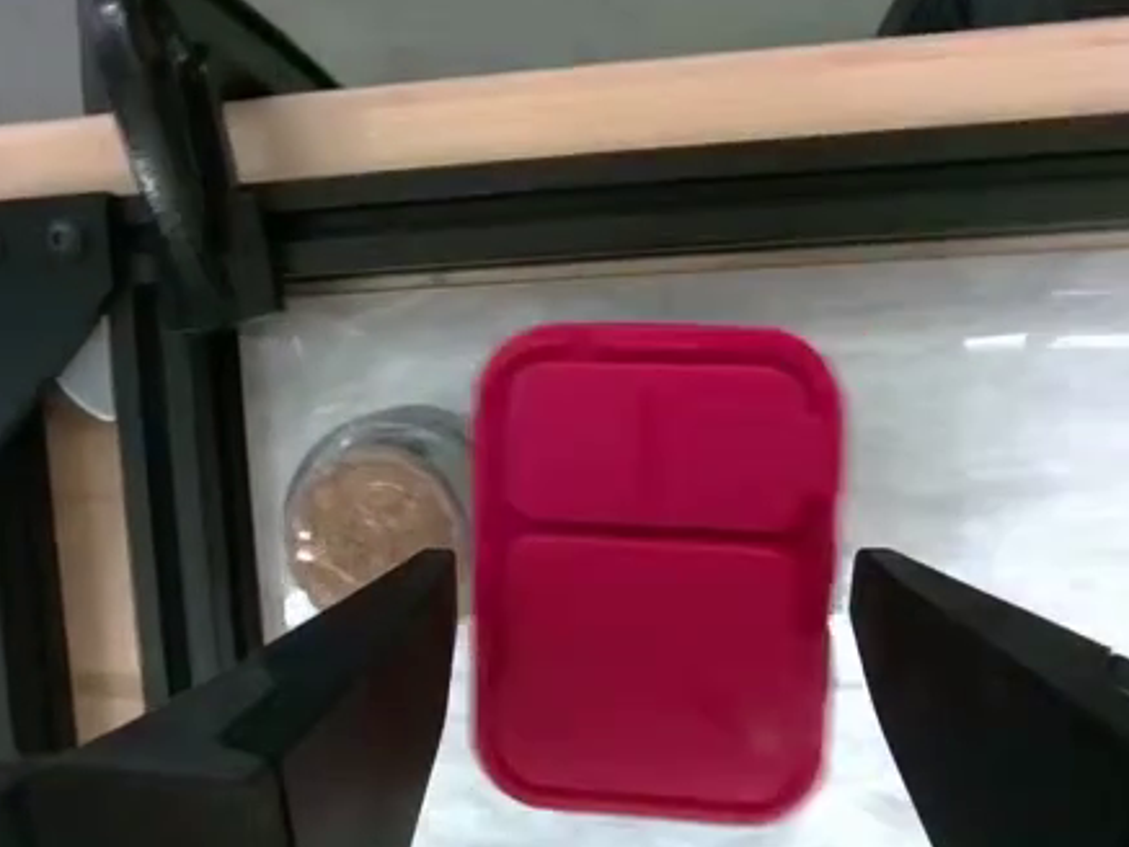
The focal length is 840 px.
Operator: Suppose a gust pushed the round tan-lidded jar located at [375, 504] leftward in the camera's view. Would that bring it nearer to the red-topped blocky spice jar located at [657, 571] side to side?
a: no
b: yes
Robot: a: no
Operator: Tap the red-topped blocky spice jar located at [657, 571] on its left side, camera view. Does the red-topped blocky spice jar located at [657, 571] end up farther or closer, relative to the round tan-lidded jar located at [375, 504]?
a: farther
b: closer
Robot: a: farther
